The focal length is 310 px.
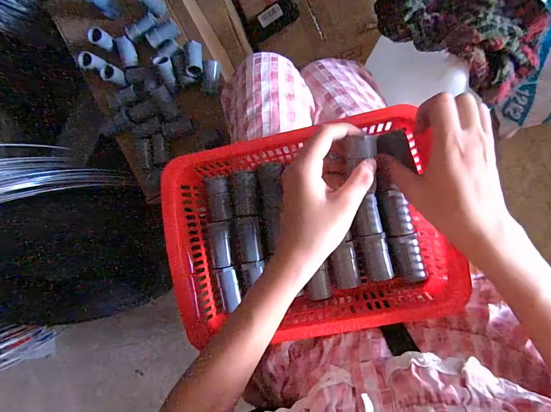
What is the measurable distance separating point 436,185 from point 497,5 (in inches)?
11.58

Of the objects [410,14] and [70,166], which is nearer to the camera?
[410,14]

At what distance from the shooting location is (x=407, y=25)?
0.409 m

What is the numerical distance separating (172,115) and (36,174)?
383 mm

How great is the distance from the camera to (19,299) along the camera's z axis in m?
0.962

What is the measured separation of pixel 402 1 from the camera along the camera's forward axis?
0.397 metres

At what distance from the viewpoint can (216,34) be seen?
0.593 m

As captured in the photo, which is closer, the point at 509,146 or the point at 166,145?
the point at 166,145

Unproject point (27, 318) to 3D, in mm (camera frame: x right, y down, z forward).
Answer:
(-741, 335, 972)

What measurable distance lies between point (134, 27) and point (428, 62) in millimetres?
488

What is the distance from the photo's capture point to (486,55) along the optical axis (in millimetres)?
377

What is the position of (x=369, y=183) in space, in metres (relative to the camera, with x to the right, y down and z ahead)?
(0.078, -0.019, 0.257)

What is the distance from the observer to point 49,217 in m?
0.782

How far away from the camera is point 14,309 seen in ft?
3.103

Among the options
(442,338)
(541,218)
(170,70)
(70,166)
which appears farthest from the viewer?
(541,218)

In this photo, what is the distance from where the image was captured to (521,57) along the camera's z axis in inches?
14.76

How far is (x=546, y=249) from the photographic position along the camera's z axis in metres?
0.880

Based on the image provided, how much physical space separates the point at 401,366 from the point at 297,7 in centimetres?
68.5

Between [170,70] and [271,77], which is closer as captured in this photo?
[271,77]

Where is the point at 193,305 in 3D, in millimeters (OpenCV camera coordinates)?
(-85, 104, 333)

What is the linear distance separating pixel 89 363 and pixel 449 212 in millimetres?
1362

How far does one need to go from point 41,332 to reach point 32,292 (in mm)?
148

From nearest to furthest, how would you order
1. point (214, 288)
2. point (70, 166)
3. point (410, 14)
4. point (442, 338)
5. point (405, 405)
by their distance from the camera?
point (405, 405) < point (442, 338) < point (214, 288) < point (410, 14) < point (70, 166)
